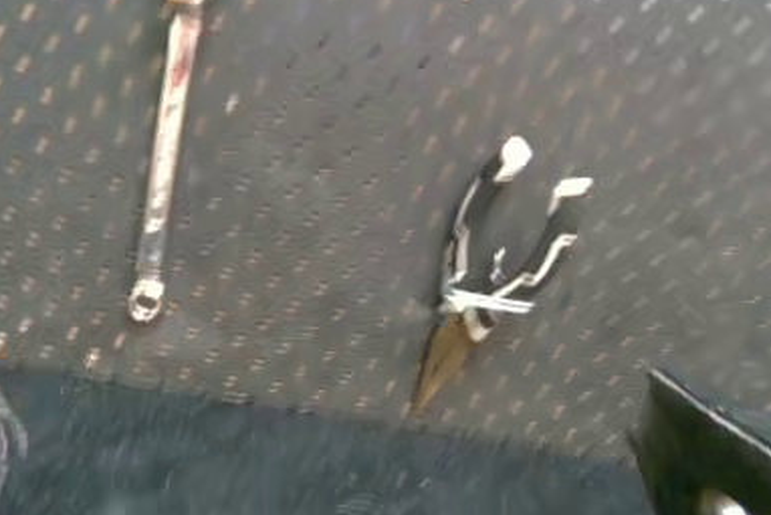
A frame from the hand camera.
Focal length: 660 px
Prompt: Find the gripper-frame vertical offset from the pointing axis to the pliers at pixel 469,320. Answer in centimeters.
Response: down by 14.4

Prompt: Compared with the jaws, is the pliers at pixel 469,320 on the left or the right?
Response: right

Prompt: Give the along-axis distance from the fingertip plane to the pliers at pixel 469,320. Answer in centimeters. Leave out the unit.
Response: 20.4

